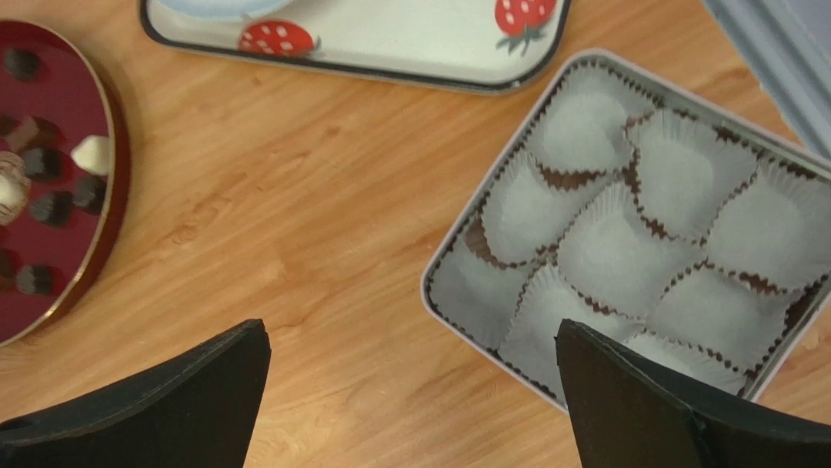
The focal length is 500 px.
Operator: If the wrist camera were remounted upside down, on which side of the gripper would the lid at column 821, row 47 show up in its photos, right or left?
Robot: left
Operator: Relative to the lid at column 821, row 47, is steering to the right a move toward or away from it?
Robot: toward
